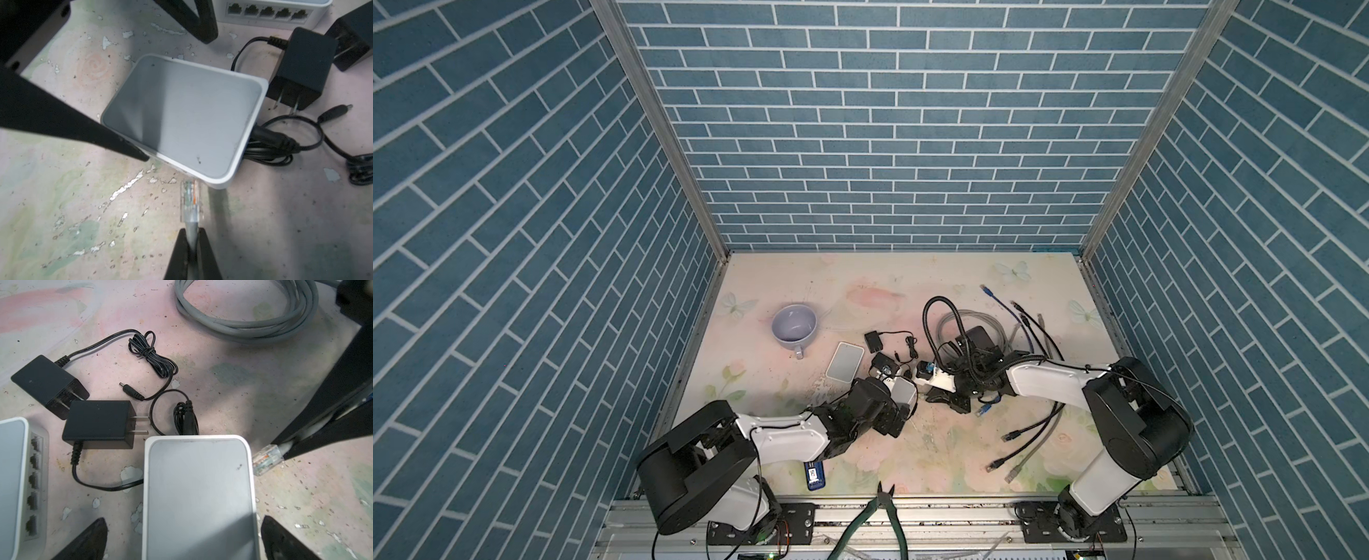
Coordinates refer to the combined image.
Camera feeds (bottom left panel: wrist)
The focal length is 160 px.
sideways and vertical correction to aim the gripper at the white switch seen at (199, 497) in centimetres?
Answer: right by 1.1, then up by 1.1
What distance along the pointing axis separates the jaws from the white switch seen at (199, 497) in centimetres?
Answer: 0.8
